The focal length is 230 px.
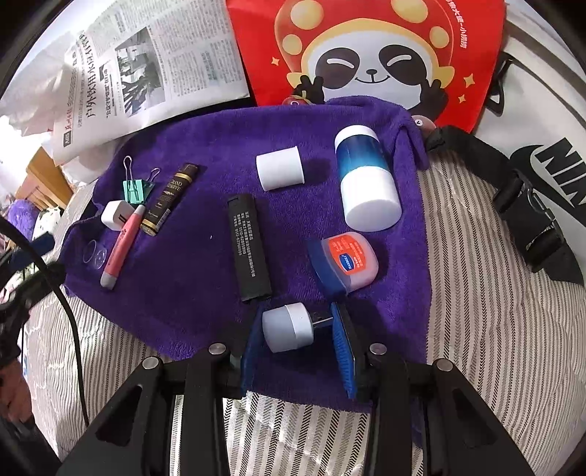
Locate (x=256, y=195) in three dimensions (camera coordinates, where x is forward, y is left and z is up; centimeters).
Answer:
(17.1, 3.3, 4.2)

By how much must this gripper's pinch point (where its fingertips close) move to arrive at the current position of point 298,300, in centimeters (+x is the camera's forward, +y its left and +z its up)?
(0.1, 0.1, 0.6)

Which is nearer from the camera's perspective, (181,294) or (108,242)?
(181,294)

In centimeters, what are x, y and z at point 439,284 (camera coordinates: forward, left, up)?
(12.7, -9.4, -2.4)

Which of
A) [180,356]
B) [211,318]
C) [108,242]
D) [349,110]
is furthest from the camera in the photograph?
[108,242]

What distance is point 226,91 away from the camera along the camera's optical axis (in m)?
0.180

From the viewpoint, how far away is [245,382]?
6.8 cm

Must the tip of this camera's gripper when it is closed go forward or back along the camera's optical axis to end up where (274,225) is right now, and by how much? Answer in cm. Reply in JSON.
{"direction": "forward", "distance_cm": 2.7}

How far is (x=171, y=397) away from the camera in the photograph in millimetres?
62

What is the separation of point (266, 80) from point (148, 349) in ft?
0.826

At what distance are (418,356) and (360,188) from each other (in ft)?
0.305

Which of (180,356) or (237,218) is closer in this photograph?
(180,356)

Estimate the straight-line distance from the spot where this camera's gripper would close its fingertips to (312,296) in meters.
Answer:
0.011

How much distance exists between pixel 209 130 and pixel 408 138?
0.620ft

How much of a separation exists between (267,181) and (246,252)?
5.5cm

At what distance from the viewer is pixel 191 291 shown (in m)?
0.144

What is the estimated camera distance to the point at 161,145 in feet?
0.707

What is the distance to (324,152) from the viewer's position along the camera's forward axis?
0.592 feet

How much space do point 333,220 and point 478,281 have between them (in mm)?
116

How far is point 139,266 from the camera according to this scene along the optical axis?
160 millimetres

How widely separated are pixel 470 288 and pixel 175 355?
19.6 cm

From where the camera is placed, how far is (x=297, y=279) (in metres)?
0.137

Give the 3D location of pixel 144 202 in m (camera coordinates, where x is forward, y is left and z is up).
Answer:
(0.191, 0.160, 0.048)

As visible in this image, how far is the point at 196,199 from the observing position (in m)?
0.181

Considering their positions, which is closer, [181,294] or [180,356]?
[180,356]

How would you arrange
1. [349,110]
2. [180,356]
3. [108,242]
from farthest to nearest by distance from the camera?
[108,242] → [349,110] → [180,356]

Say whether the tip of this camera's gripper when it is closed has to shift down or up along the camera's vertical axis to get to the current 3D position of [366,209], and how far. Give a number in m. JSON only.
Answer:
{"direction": "up", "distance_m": 0.059}
